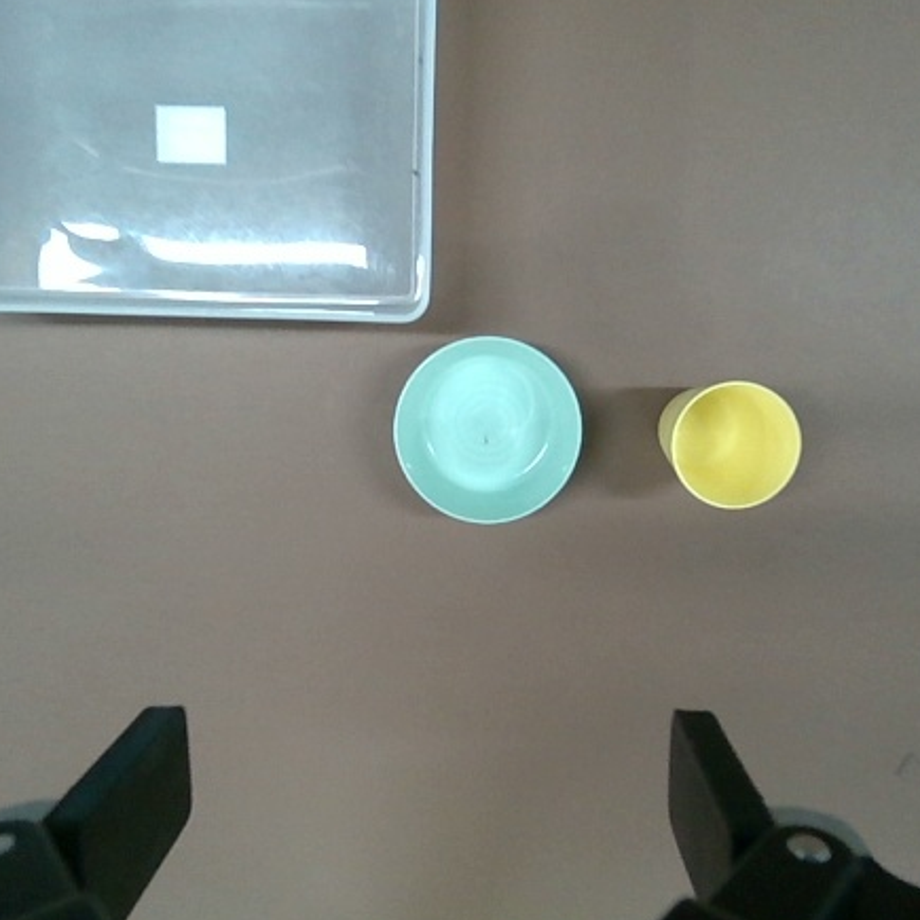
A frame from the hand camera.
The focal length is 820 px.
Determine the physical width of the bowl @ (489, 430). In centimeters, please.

12.5 cm.

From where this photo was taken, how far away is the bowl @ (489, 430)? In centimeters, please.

56.3 cm.

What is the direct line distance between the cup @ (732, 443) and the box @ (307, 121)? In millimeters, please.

354 mm.

